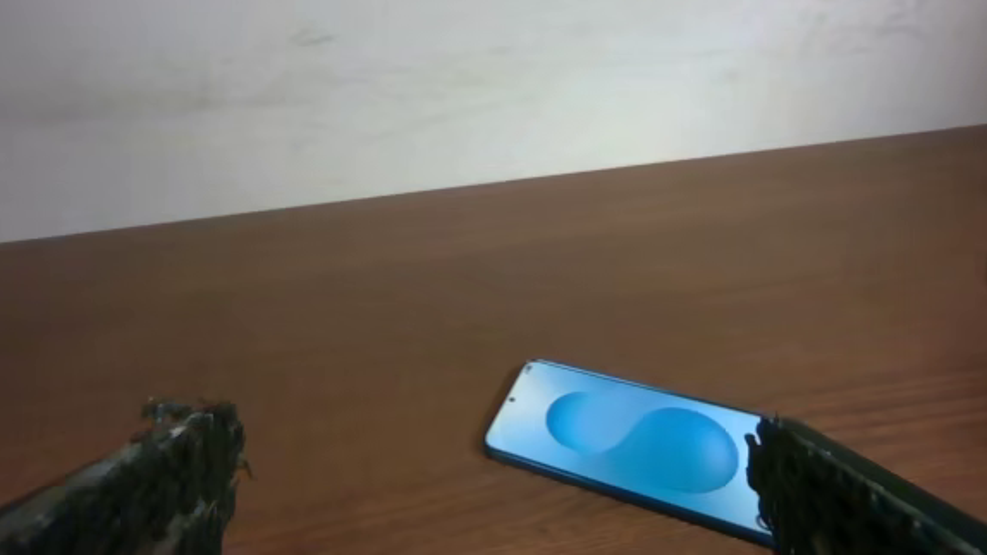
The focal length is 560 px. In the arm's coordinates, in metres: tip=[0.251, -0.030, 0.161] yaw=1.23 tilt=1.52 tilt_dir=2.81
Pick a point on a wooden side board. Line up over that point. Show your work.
Wooden side board: pixel (755, 280)
Where the gripper would land: below the image
Error right in the image ≈ 0.185 m
Error up in the image ≈ 0.309 m
Image right, in the arm's axes = (cos(yaw), sin(yaw)) = (cos(1.23), sin(1.23)) = (0.334, 0.942)
Image up, in the arm's axes = (-sin(yaw), cos(yaw)) = (-0.942, 0.334)
Move = error right * image right + error up * image up = 0.185 * (0.334, 0.942) + 0.309 * (-0.942, 0.334) = (-0.229, 0.277) m
Goal = tip + move = (0.251, -0.030) + (-0.229, 0.277) = (0.022, 0.247) m
Length of the move = sqrt((-0.229)^2 + 0.277^2) = 0.359 m
Already lined up (within 0.02 m)? 0.359 >= 0.02, so no
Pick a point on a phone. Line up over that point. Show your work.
Phone: pixel (621, 437)
Where the gripper would land: below the image
Error right in the image ≈ 0.052 m
Error up in the image ≈ 0.148 m
Image right, in the arm's axes = (cos(yaw), sin(yaw)) = (cos(1.23), sin(1.23)) = (0.334, 0.942)
Image up, in the arm's axes = (-sin(yaw), cos(yaw)) = (-0.942, 0.334)
Move = error right * image right + error up * image up = 0.052 * (0.334, 0.942) + 0.148 * (-0.942, 0.334) = (-0.122, 0.098) m
Goal = tip + move = (0.251, -0.030) + (-0.122, 0.098) = (0.129, 0.068) m
Length of the move = sqrt((-0.122)^2 + 0.098^2) = 0.156 m
Already lined up (within 0.02 m)? 0.156 >= 0.02, so no
